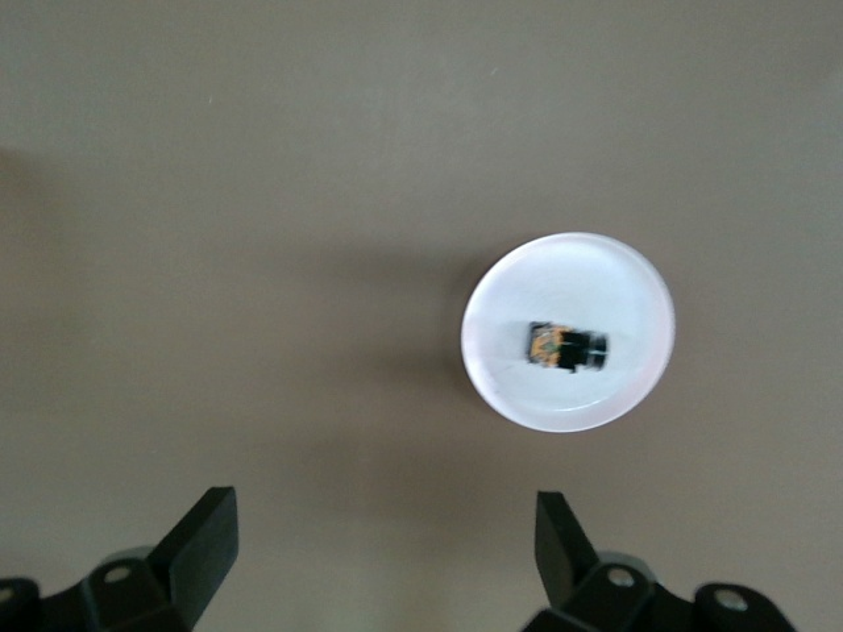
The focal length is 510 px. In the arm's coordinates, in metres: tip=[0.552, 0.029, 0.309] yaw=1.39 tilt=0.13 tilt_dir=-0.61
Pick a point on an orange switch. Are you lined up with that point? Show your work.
Orange switch: at (569, 348)
Going straight down, the gripper lands at: (428, 303)
Offset right in the image ≈ 0.124 m
Offset up in the image ≈ -0.033 m
Image right, in the arm's axes = (cos(yaw), sin(yaw)) = (cos(1.39), sin(1.39)) = (0.180, 0.984)
Image up, in the arm's axes = (-sin(yaw), cos(yaw)) = (-0.984, 0.180)
Move = offset right × image right + offset up × image up = 0.124 × (0.180, 0.984) + (-0.033) × (-0.984, 0.180) = (0.055, 0.116) m
New position = tip + move = (0.552, 0.029) + (0.055, 0.116) = (0.607, 0.145) m
Length of the move = √(0.055² + 0.116²) = 0.128 m
Lined up (within 0.02 m)? 0.128 ≥ 0.02, so no
